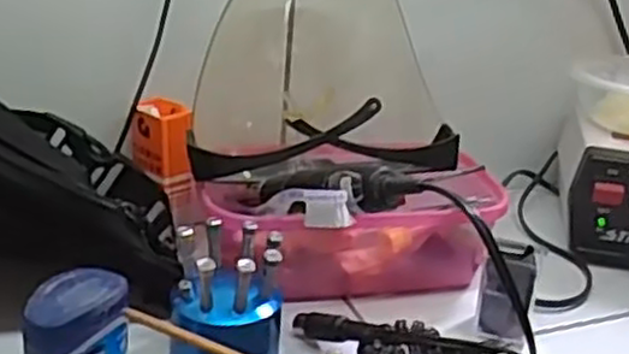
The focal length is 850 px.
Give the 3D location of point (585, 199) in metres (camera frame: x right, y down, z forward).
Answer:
(0.186, 0.015, 0.576)

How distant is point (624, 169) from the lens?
0.562m

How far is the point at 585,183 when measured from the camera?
0.573m

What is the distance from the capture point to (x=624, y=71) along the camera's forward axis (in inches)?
27.31

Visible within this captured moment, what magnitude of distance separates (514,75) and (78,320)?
0.422 meters

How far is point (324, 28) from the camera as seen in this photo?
1.848 ft

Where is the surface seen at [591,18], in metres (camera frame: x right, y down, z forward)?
(0.220, -0.126, 0.662)

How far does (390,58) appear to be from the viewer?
0.559 meters

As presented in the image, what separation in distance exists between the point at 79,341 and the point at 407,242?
0.673 ft

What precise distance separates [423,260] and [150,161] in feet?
0.599

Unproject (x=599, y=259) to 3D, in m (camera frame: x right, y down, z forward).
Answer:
(0.199, 0.057, 0.585)

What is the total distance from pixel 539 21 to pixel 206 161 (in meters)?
0.308

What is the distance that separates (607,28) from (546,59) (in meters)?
0.065

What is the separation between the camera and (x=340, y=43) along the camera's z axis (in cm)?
56.2

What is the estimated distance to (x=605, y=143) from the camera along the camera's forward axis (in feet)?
1.917

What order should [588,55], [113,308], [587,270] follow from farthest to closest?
1. [588,55]
2. [587,270]
3. [113,308]

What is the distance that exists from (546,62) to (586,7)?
5.1cm

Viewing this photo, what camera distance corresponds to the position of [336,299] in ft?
1.725

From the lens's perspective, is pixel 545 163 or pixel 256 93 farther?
pixel 545 163

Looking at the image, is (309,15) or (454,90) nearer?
(309,15)

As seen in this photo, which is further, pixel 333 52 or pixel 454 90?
pixel 454 90

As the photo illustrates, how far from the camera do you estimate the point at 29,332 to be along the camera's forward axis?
1.298 feet

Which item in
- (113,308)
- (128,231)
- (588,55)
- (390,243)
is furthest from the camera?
(588,55)
